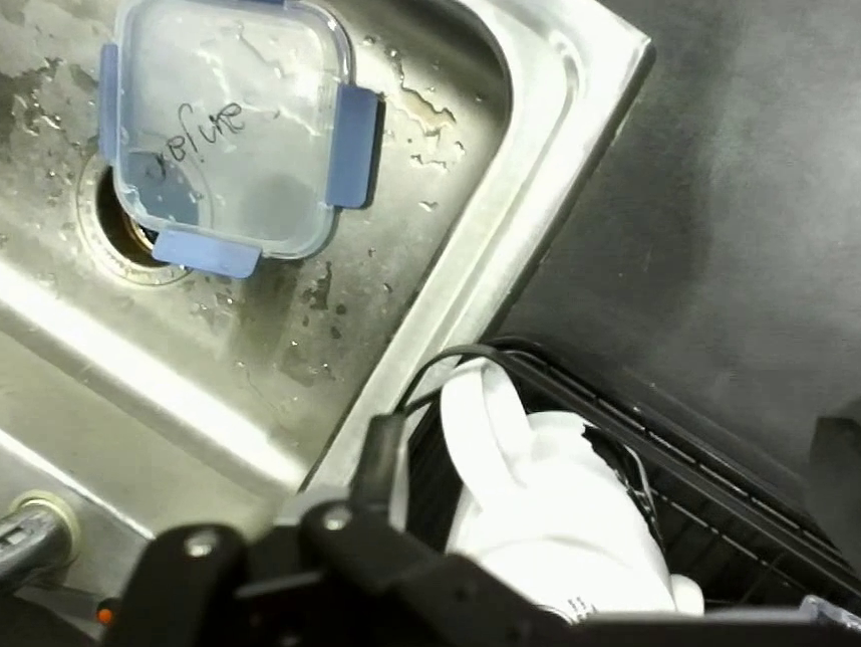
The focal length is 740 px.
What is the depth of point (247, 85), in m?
0.51
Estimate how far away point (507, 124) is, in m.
0.36
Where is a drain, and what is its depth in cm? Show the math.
Position in the image: (117, 239)
Opposite edges: (79, 183), (156, 284)
Size in the image = sqrt((156 - 79)^2 + (284 - 183)^2) = 127 px
True size: about 9.5 cm
Depth = focal length * true size / size in the image = 740 * 9.5 / 127 = 55.4 cm
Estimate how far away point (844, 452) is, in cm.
14.5
